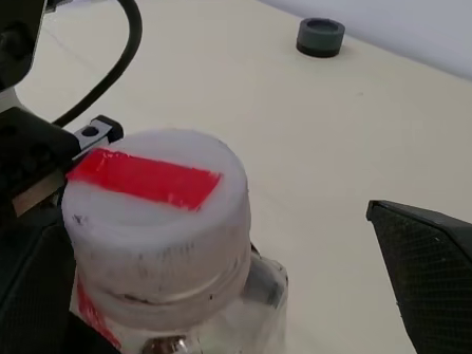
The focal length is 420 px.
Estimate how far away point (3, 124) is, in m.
0.143
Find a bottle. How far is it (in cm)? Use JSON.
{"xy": [174, 286], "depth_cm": 9.0}
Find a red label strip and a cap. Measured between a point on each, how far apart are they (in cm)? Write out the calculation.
Red label strip: pixel (182, 186), depth ≈ 9.3 cm
Cap: pixel (157, 212), depth ≈ 8.8 cm
Gap in the image plane ≈ 0.7 cm
Depth gap = 9.3 - 8.8 = 0.5 cm
Distance = √(gap in the image plane² + depth gap²) = √(0.7² + 0.5²) = 0.9 cm
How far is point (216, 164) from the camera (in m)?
0.098
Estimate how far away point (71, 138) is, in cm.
14.3
